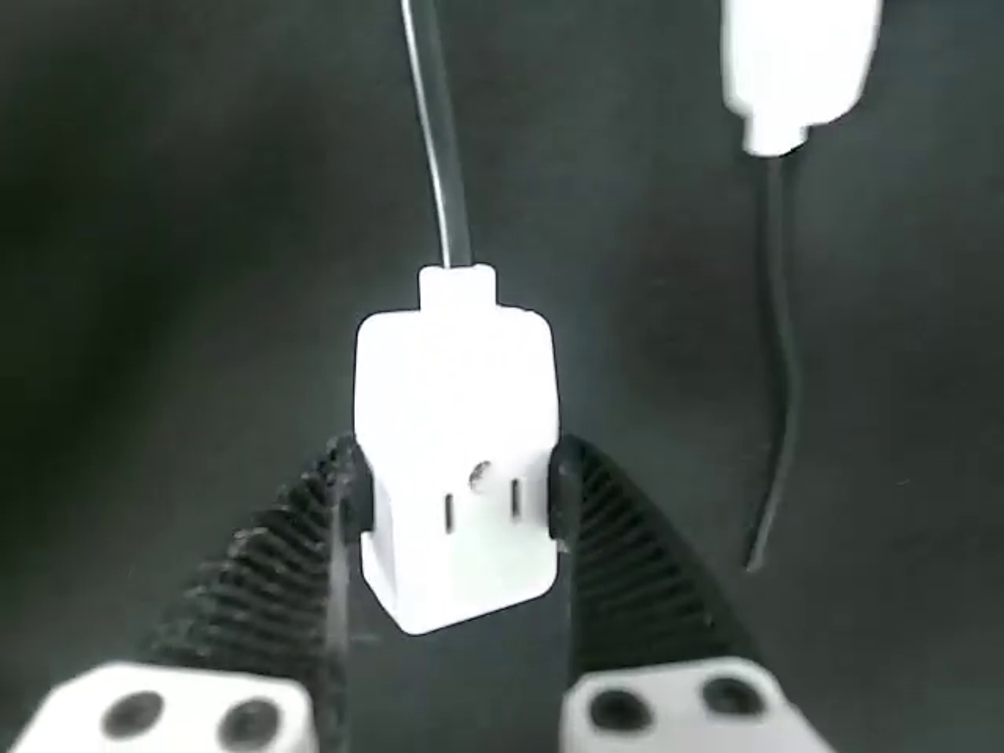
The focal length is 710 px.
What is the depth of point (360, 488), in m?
0.124
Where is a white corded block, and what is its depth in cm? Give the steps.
Location: (455, 375)
Endpoints: (456, 269), (456, 622)
Apparent span = 622 − 269 = 353 px
True span ≈ 6.4 cm
Distance = focal length × true span ÷ apparent span = 710 × 6.4 ÷ 353 = 12.9 cm
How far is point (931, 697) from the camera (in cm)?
24.9
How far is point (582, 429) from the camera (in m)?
0.209
